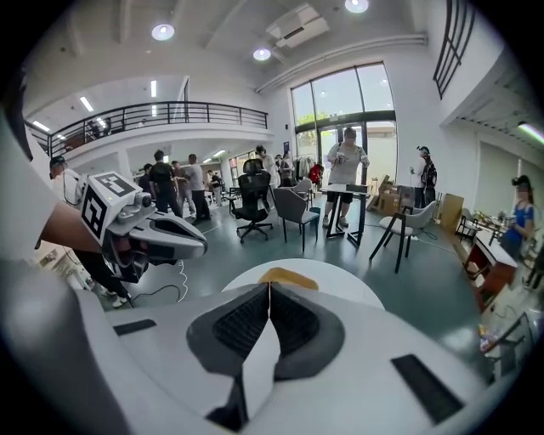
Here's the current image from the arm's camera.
the point at x=223, y=210-the point at x=253, y=168 closer to camera - The point at x=253, y=168
sensor-to-point at x=223, y=104 distance - 3.4 meters
Euclidean the point at x=223, y=210–the point at x=313, y=274 - 3.8 meters
distance camera to the point at x=313, y=274 - 0.4 meters
